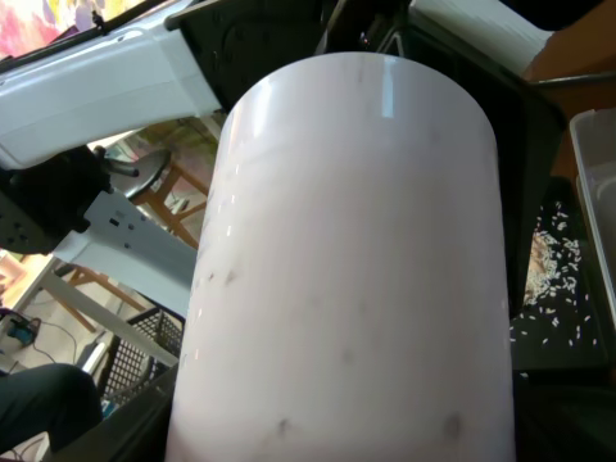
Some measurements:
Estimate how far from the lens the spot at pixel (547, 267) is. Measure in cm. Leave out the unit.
49.2
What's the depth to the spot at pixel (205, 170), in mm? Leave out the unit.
2797
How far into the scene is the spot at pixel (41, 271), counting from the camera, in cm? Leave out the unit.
133.1
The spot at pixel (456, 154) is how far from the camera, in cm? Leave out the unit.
7.9
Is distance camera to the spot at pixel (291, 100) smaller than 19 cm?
Yes.
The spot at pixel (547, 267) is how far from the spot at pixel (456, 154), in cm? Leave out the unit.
49.4
